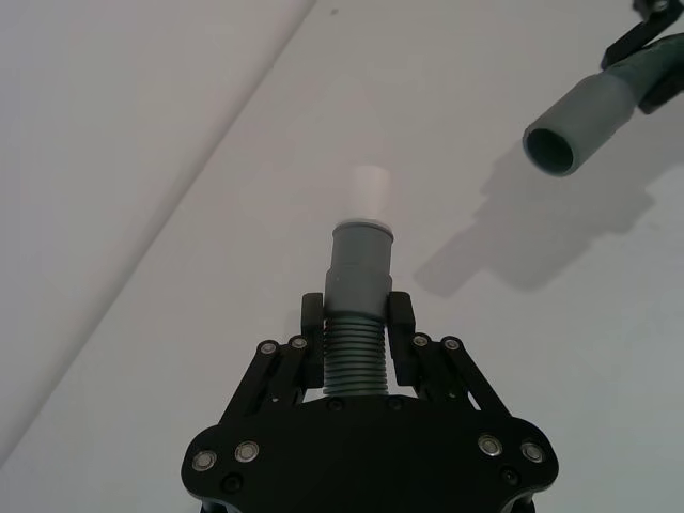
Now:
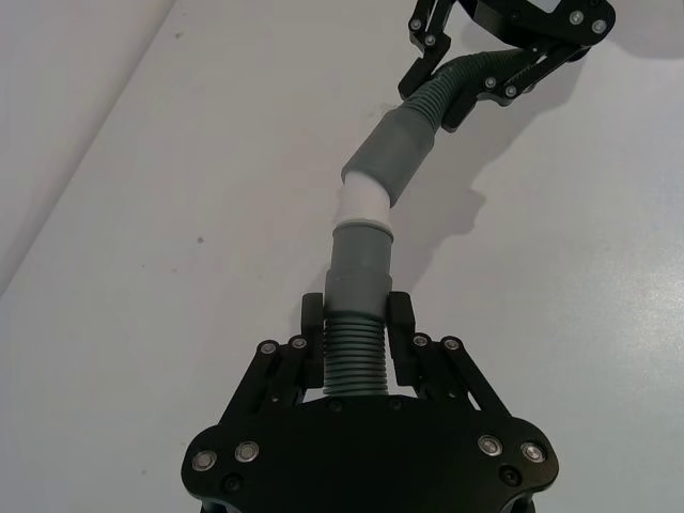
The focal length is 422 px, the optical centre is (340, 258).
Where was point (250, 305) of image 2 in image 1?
hidden
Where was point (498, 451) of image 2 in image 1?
on the gripper
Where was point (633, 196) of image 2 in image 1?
out of view
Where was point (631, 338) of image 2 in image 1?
out of view
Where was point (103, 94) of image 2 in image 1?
[273, 59]
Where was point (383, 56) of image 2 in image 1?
[581, 49]
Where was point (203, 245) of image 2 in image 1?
hidden
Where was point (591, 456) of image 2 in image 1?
out of view
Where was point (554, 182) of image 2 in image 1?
out of view
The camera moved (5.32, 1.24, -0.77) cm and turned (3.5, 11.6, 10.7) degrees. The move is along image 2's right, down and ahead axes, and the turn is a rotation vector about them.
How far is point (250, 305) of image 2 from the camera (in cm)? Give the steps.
Match in image 1: hidden, so can't triangulate
Estimated depth ≈ 29.9 cm
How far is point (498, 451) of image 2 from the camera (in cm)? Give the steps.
Match in image 1: it moves with the camera, so can't triangulate
Estimated depth ≈ 9.4 cm
